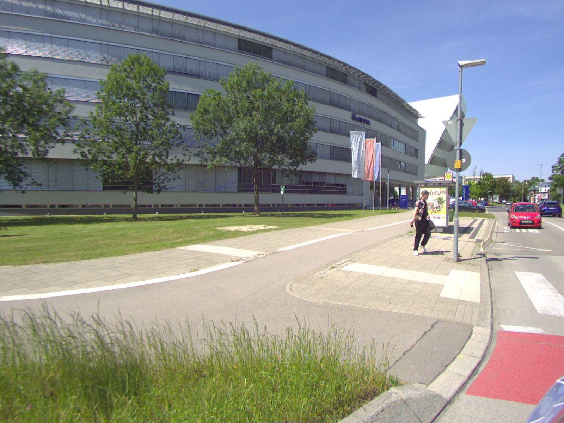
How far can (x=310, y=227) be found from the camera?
54.5ft

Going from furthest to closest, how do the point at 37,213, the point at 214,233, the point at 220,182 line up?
the point at 220,182, the point at 37,213, the point at 214,233

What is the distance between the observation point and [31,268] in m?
7.24

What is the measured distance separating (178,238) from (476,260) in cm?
892

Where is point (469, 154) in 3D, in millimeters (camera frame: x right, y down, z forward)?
(4842, -1425, 8972)

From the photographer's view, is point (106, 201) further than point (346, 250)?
Yes

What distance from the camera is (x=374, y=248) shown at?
1026 centimetres

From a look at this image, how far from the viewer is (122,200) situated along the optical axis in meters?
32.2

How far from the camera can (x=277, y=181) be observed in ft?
132

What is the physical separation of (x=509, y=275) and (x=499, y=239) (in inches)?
349

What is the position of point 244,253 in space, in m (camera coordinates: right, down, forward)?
(-0.96, 1.06, 9.10)

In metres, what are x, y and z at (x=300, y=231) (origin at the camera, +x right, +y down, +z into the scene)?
(0.77, 0.80, 14.78)

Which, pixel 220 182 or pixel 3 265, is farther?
pixel 220 182

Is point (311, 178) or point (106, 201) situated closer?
point (106, 201)

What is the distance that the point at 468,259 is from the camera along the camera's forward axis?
9.19 metres

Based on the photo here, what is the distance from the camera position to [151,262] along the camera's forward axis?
26.0 ft

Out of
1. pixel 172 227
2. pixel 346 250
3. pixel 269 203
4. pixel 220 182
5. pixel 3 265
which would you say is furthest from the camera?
pixel 269 203

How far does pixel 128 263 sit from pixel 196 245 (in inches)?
105

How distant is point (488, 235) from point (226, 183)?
85.5 feet

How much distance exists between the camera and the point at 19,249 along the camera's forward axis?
30.5 feet

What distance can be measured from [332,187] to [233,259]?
3793 centimetres

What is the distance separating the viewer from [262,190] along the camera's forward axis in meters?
38.6

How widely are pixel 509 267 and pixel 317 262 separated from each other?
4.70 metres
